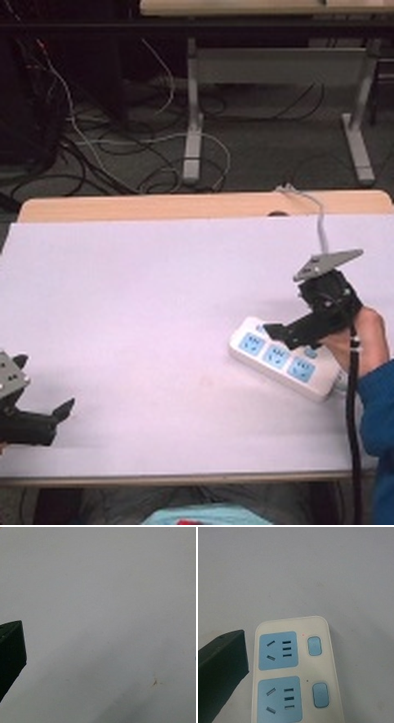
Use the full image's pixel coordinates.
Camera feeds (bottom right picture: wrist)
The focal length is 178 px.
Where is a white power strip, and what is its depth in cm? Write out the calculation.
Position in the image: (294, 670)
Edge pixels: (253, 669), (335, 669)
Span in the image = 335 - 253 = 82 px
Actual span: about 6.9 cm
Depth = focal length * actual span / span in the image = 178 * 6.9 / 82 = 15.0 cm
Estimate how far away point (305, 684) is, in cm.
14.3
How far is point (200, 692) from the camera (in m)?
0.060
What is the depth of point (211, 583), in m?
0.234
